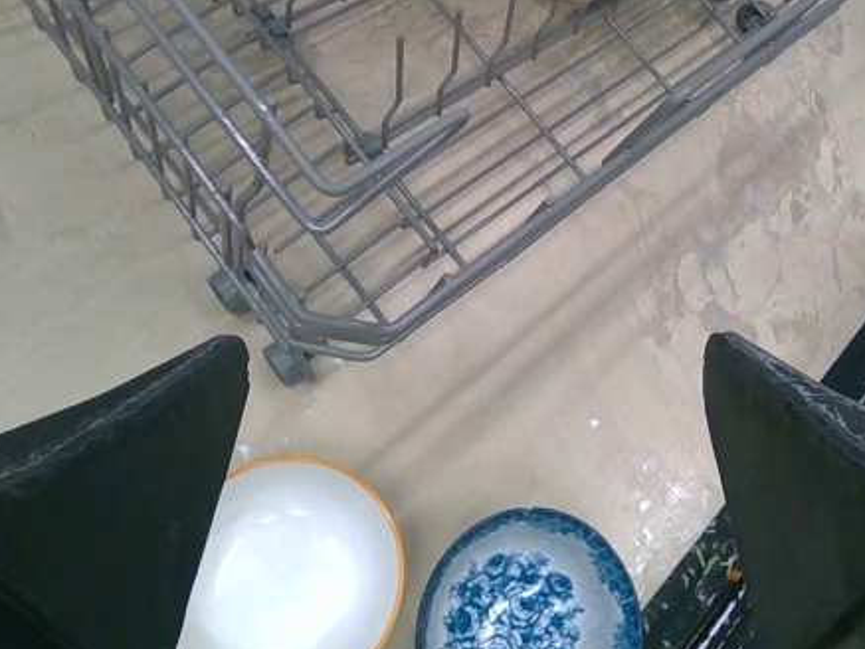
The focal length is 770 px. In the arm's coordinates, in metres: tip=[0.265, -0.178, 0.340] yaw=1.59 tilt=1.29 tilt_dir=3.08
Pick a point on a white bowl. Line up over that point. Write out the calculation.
White bowl: at (293, 606)
Spot straight below the gripper: (343, 503)
Error right in the image ≈ -0.018 m
Error up in the image ≈ -0.049 m
Image right, in the arm's axes = (cos(yaw), sin(yaw)) = (cos(1.59), sin(1.59)) = (-0.019, 1.000)
Image up, in the arm's axes = (-sin(yaw), cos(yaw)) = (-1.000, -0.019)
Move = error right × image right + error up × image up = -0.018 × (-0.019, 1.000) + (-0.049) × (-1.000, -0.019) = (0.049, -0.017) m
Target = tip + move = (0.265, -0.178) + (0.049, -0.017) = (0.314, -0.195) m
Length of the move = √(0.049² + (-0.017)²) = 0.052 m
Lined up already (within 0.02 m)? 0.052 ≥ 0.02, so no
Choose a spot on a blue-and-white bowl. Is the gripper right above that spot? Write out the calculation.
Blue-and-white bowl: at (531, 606)
Spot straight below the gripper: (343, 503)
Error right in the image ≈ 0.111 m
Error up in the image ≈ -0.049 m
Image right, in the arm's axes = (cos(yaw), sin(yaw)) = (cos(1.59), sin(1.59)) = (-0.019, 1.000)
Image up, in the arm's axes = (-sin(yaw), cos(yaw)) = (-1.000, -0.019)
Move = error right × image right + error up × image up = 0.111 × (-0.019, 1.000) + (-0.049) × (-1.000, -0.019) = (0.047, 0.112) m
Target = tip + move = (0.265, -0.178) + (0.047, 0.112) = (0.312, -0.066) m
Length of the move = √(0.047² + 0.112²) = 0.121 m
Lined up (within 0.02 m)? 0.121 ≥ 0.02, so no
